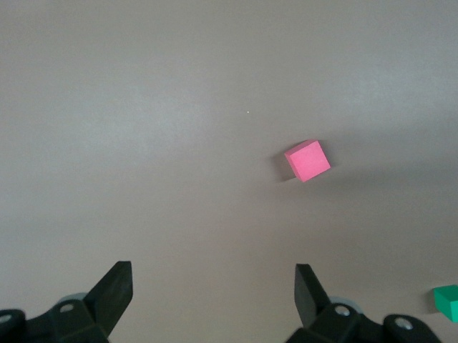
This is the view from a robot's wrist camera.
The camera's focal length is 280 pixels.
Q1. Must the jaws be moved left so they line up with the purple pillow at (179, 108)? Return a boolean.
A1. There isn't a purple pillow in this view.

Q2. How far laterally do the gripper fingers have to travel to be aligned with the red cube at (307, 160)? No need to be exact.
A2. 15 centimetres right

